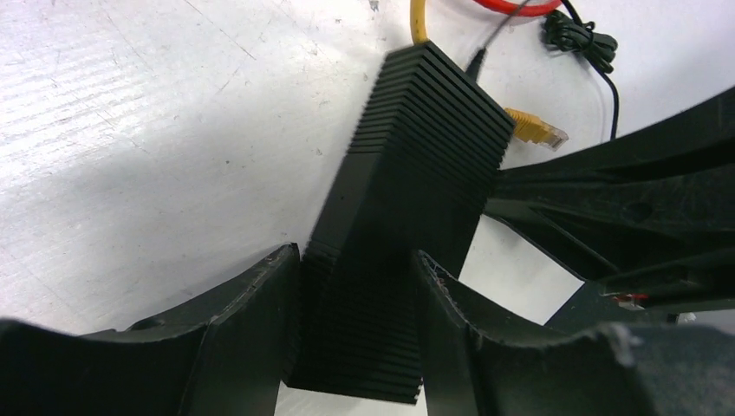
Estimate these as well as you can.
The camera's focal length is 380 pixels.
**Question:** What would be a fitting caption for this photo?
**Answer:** A robot gripper closes in on a black ridged box on a scuffed tabletop.

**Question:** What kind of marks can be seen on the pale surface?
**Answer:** It is covered in scratches and small scuffs.

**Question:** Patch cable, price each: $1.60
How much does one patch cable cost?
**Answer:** One patch cable costs $1.60.

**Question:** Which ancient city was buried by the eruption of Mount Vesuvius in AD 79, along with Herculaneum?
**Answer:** Pompeii was buried by that eruption.

**Question:** is the point at (417,164) closer than 30 centimetres to the camera
Yes or no?
**Answer:** Yes

**Question:** If I drew a straight line from point (139,373) to the point at (417,164), how long would it be? No need to be exact. Reply in plain English.
**Answer:** Looks like 12 centimetres.

**Question:** What's the camera depth reading for point (539,213)? No need to be exact. Reply in plain English.
**Answer:** 17 centimetres.

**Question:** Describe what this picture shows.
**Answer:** Dark gripper fingers are around a black rectangular box on a pale, scratched surface, with yellow, red and black cables near the top and another dark mechanical part at the right.

